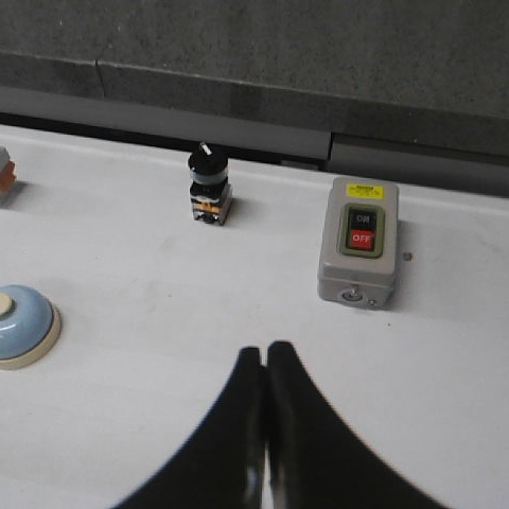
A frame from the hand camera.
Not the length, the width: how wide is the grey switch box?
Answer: 5.8 cm
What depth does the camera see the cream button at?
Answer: 37.9 cm
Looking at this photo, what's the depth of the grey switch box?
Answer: 40.2 cm
